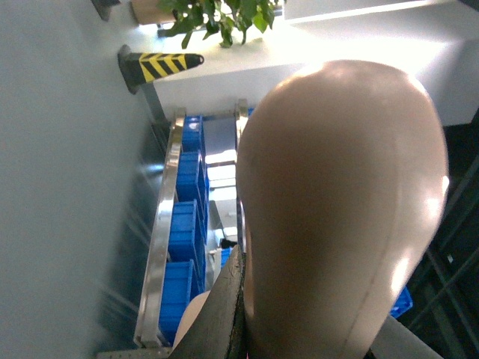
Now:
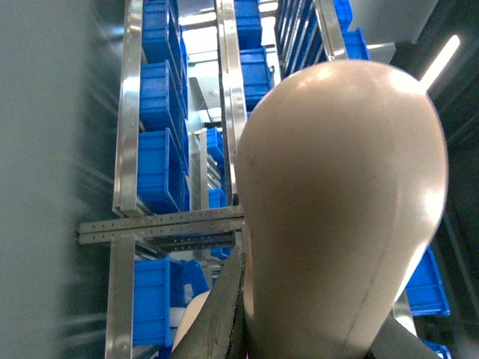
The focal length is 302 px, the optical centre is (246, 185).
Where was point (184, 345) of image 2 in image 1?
on the gripper
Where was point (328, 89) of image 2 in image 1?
on the gripper
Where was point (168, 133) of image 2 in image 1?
[191, 264]
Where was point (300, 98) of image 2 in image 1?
on the gripper
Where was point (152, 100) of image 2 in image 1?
[180, 233]
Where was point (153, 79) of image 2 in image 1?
[182, 215]
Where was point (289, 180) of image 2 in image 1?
on the gripper
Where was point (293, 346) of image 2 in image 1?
on the gripper
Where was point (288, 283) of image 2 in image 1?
on the gripper
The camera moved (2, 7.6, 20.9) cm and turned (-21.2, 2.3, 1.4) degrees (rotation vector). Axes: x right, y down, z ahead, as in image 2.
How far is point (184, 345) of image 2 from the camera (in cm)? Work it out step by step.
In image 1: it moves with the camera, so can't triangulate
Estimated depth ≈ 6.3 cm
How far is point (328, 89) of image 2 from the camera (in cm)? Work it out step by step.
In image 1: it moves with the camera, so can't triangulate
Estimated depth ≈ 5.8 cm
